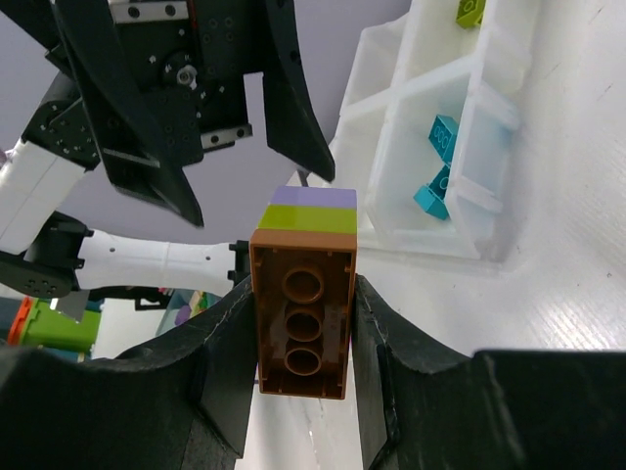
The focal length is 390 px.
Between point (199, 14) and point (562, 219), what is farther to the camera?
point (562, 219)

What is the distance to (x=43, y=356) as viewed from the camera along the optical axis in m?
0.036

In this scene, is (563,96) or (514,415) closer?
(514,415)

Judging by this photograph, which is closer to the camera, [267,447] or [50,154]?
[50,154]

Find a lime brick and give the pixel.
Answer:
[469,10]

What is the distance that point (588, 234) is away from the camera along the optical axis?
305 mm

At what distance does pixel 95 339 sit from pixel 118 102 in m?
2.605

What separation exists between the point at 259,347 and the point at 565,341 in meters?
0.276

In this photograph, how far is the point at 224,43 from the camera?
228mm

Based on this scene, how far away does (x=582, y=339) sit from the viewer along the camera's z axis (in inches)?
11.35

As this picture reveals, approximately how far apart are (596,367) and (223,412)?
0.251 feet

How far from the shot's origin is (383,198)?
437mm

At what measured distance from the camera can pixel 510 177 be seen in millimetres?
380

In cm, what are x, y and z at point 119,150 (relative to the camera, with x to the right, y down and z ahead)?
(-10.4, -4.3, 19.8)

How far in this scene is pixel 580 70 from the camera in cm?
34.7

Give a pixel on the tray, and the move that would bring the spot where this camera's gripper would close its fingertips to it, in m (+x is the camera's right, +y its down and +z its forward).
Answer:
[391,147], offset (0.087, -0.116, 0.292)

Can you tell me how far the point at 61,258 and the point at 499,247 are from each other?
0.500 m

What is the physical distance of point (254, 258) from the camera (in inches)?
4.61

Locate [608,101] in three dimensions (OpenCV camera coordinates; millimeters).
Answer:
(242, -110, 319)
